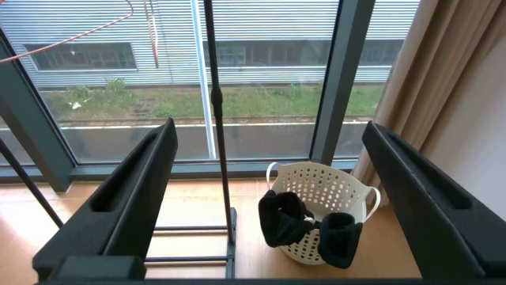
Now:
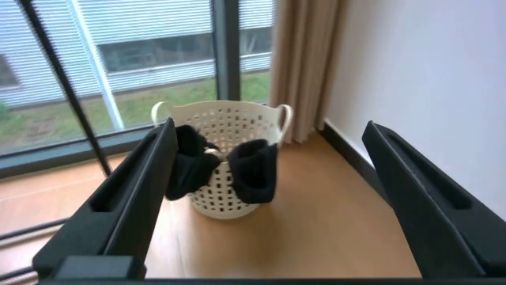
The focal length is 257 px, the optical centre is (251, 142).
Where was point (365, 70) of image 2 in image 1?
[495, 103]
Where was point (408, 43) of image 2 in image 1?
out of view
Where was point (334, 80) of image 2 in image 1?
[447, 106]
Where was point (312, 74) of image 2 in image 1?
[425, 98]
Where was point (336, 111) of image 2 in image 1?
[441, 139]
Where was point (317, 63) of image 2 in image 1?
[434, 87]
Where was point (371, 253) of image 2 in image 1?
out of view
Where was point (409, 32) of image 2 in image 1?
out of view
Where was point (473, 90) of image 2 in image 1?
out of view
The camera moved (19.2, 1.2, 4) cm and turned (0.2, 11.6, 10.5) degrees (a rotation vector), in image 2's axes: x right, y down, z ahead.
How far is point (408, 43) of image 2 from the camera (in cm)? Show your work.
In image 1: out of view, so can't triangulate
Depth by eye ≈ 89.6 cm
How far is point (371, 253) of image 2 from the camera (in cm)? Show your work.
In image 1: out of view, so can't triangulate
Depth by eye ≈ 88.5 cm
